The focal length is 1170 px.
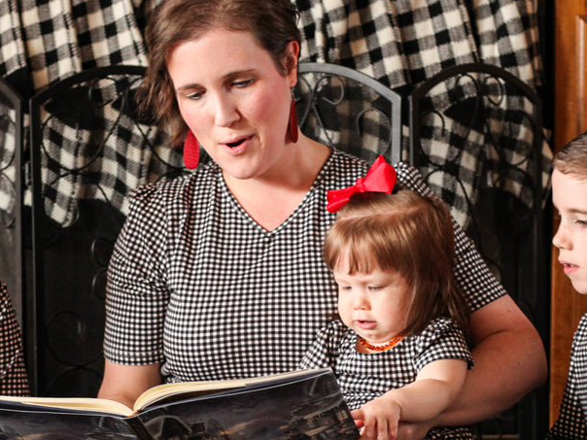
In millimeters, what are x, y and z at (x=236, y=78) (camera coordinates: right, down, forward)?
(-73, -179, 1501)

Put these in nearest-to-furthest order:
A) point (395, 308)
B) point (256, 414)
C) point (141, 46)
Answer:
point (256, 414) < point (395, 308) < point (141, 46)

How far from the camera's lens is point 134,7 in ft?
7.03

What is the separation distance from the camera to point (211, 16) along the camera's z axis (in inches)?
59.5

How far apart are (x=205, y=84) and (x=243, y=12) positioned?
11 cm

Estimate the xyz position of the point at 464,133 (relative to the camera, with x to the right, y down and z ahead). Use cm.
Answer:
(31, -16, 218)

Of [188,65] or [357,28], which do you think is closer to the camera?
[188,65]

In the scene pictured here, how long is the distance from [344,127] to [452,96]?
20 centimetres

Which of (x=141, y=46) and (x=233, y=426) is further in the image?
(x=141, y=46)

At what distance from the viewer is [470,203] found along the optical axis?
2150 millimetres

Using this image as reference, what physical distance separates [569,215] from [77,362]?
3.44 ft

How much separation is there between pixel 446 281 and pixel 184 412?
430mm

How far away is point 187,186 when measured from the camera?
1643 millimetres

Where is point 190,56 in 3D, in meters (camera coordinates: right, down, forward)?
(-0.13, -0.21, 1.50)

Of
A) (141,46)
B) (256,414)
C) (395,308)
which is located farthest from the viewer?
(141,46)

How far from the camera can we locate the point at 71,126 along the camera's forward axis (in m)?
2.14

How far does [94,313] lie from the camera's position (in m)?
2.24

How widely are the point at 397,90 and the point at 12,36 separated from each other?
0.70 metres

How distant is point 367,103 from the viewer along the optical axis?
7.26 feet

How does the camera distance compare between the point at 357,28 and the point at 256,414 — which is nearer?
the point at 256,414

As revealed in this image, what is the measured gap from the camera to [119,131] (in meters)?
2.14

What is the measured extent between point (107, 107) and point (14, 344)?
27.7 inches

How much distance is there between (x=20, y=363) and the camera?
5.14ft
